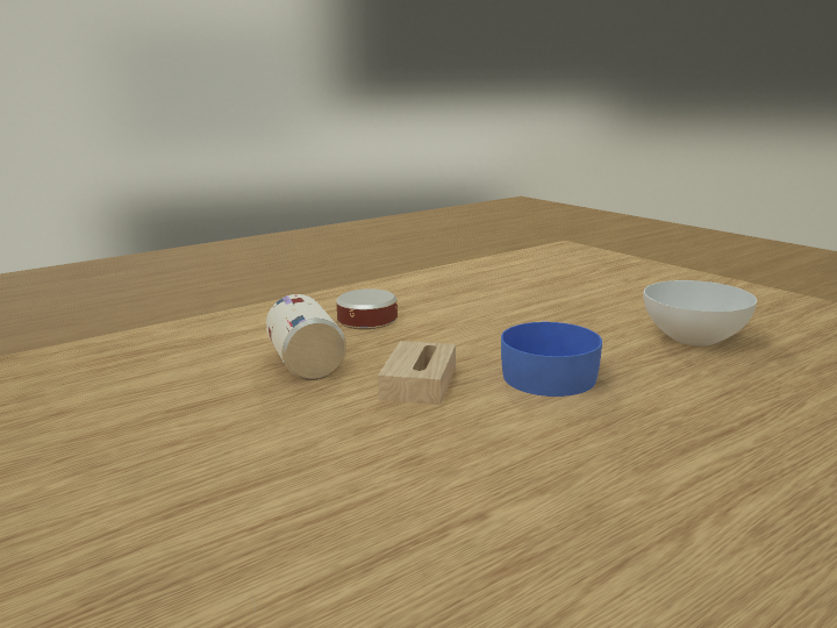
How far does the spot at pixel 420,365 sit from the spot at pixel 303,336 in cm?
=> 13.5
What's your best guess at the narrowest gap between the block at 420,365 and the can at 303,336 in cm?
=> 5.2
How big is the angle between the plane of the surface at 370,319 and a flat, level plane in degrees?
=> 90
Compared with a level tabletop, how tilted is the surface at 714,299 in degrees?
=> 67
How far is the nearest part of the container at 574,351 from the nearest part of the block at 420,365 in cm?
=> 5.4
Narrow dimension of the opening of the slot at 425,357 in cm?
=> 1.5
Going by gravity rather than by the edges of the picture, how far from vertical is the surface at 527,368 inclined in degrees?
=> 3
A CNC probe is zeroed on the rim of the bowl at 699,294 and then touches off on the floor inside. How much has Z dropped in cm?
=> 5.2
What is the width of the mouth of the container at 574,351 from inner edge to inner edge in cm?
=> 10.8
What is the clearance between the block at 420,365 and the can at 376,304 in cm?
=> 12.6
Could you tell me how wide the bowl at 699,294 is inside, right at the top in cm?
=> 13.1
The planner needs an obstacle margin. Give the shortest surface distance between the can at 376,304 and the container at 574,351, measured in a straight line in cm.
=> 20.5
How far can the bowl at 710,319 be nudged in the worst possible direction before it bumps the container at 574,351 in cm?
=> 11.6
